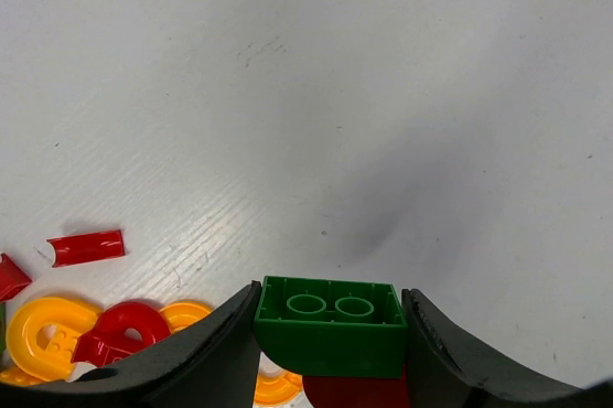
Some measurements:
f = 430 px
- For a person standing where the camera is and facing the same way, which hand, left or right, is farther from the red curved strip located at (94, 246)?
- right
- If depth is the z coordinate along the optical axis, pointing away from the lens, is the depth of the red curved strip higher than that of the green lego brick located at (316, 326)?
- yes
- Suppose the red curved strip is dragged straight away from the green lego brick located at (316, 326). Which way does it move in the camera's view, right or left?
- left
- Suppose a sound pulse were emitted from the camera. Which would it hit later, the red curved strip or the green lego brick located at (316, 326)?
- the red curved strip
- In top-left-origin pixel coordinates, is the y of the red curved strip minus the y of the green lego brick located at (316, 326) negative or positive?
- negative
